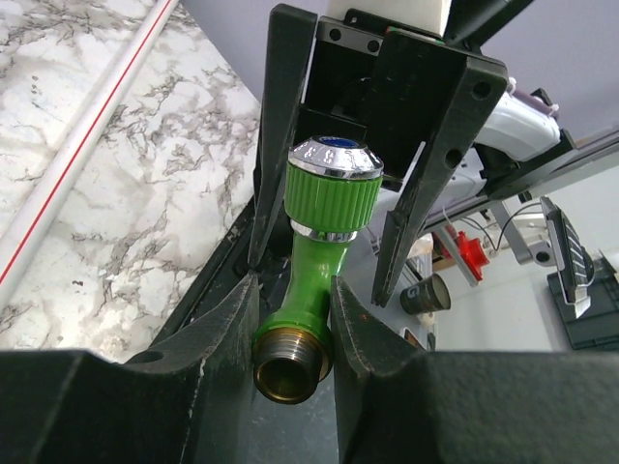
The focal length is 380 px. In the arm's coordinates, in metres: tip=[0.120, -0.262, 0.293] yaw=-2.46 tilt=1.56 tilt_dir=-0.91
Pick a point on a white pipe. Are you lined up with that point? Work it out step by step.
White pipe: at (20, 242)
Where the gripper would land if lowered straight down: (30, 409)
Gap right in the image: about -0.066 m
Gap up in the image: about 0.113 m
Image right, in the arm's axes = (cos(yaw), sin(yaw)) = (cos(-2.46), sin(-2.46)) = (-0.777, -0.630)
Image up, in the arm's axes = (-sin(yaw), cos(yaw)) = (0.630, -0.777)
Move = gap right * image right + gap up * image up = -0.066 * (-0.777, -0.630) + 0.113 * (0.630, -0.777) = (0.122, -0.046) m
Goal = tip + move = (0.120, -0.262) + (0.122, -0.046) = (0.242, -0.308) m
Distance to move = sqrt(0.122^2 + (-0.046)^2) = 0.130 m
Lined up (within 0.02 m)? 0.130 >= 0.02, so no
